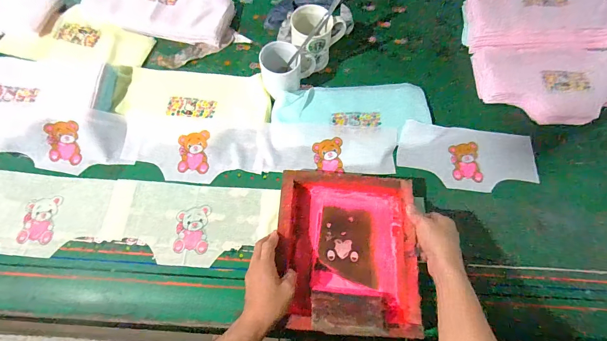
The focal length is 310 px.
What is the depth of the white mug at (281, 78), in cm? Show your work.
Opposite edges: (276, 41), (276, 99)
Physical span ≈ 12.1 cm
Span in pixels = 99 − 41 = 58 px
Depth = focal length × physical span ÷ span in pixels = 310 × 12.1 ÷ 58 = 64.7 cm
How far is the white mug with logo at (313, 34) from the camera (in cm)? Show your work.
Opposite edges: (339, 0), (287, 68)
Physical span ≈ 18.5 cm
Span in pixels = √((339 − 287)² + (68 − 0)²) = 86 px
Depth = focal length × physical span ÷ span in pixels = 310 × 18.5 ÷ 86 = 66.7 cm
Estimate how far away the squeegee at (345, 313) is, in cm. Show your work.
Opposite edges: (311, 311), (384, 318)
Physical span ≈ 11.5 cm
Span in pixels = √((384 − 311)² + (318 − 311)²) = 73 px
Depth = focal length × physical span ÷ span in pixels = 310 × 11.5 ÷ 73 = 48.8 cm
